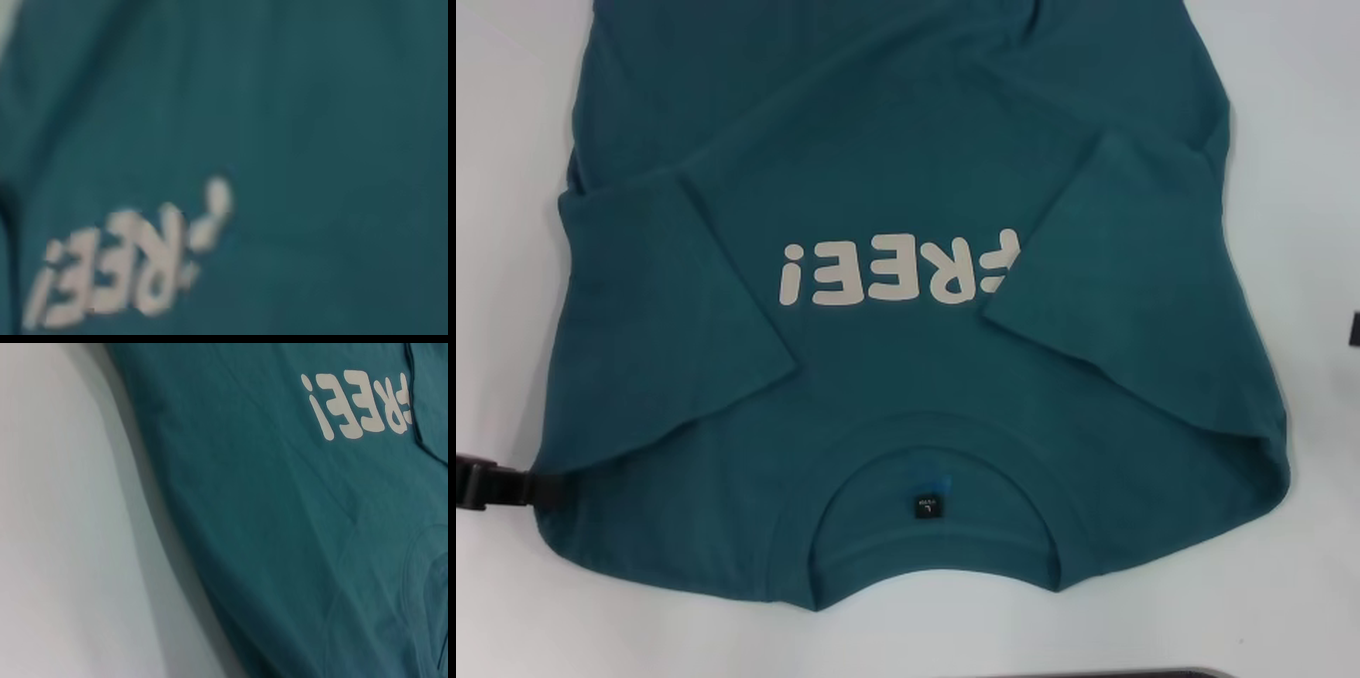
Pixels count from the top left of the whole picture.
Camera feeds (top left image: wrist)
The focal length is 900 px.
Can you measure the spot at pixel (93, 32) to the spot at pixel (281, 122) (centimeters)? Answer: 23.4 centimeters.
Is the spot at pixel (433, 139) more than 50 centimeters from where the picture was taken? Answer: No.
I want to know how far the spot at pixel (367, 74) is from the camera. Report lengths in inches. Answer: 14.4 inches.
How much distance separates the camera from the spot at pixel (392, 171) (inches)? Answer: 13.2 inches.
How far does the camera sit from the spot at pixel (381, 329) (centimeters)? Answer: 31.6 centimeters.
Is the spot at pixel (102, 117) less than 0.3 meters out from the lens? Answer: No.
